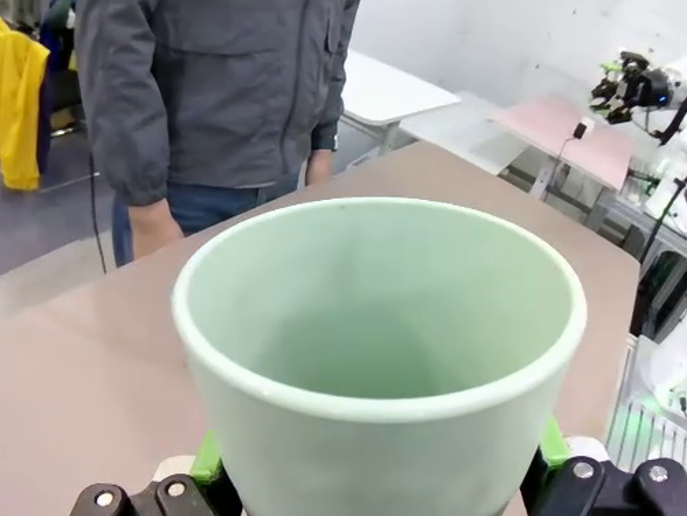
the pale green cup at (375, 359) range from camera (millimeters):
138
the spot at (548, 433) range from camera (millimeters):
109
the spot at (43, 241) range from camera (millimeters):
1667
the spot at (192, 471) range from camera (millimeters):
102
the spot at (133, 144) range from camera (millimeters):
586
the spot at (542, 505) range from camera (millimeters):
83
